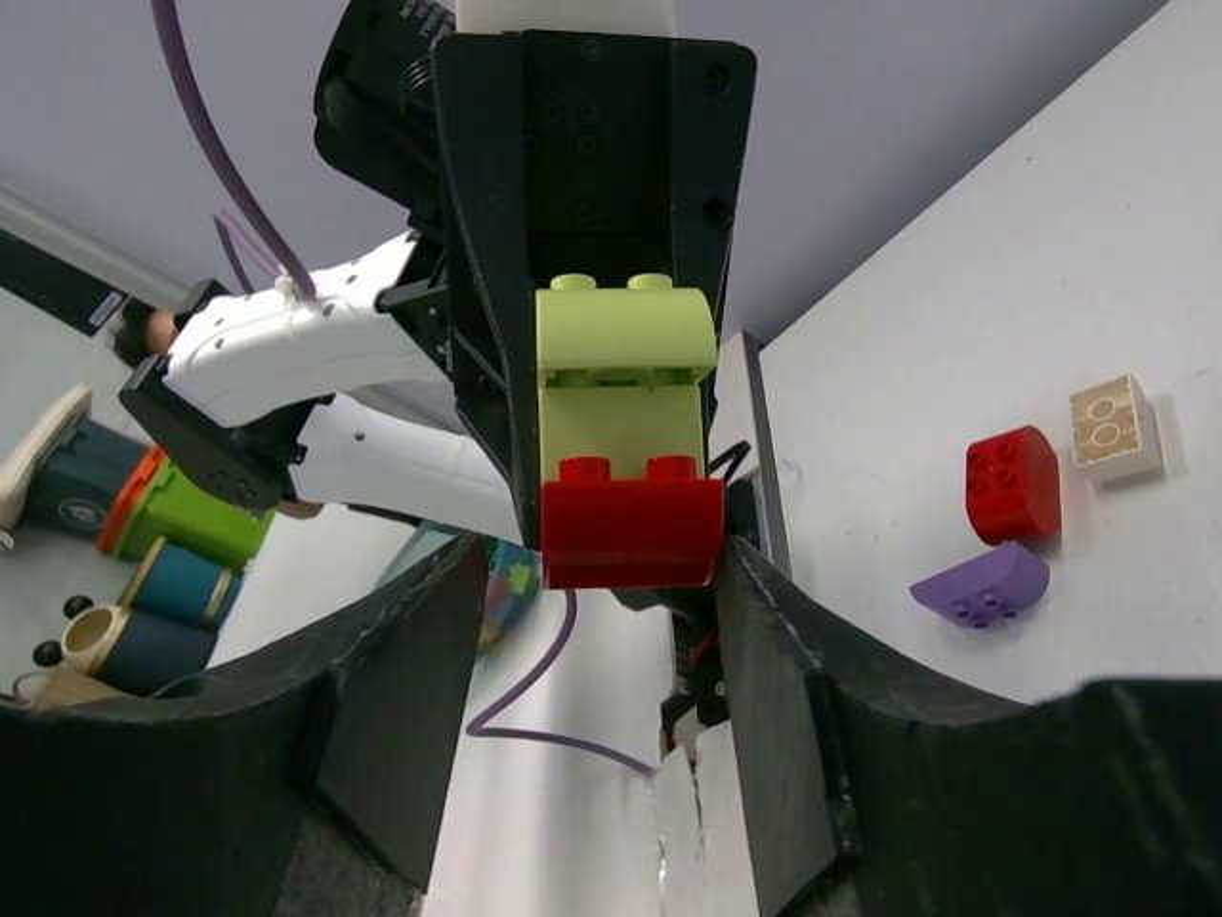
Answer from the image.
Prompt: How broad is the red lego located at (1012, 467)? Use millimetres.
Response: 47

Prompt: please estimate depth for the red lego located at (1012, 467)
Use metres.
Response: 0.388

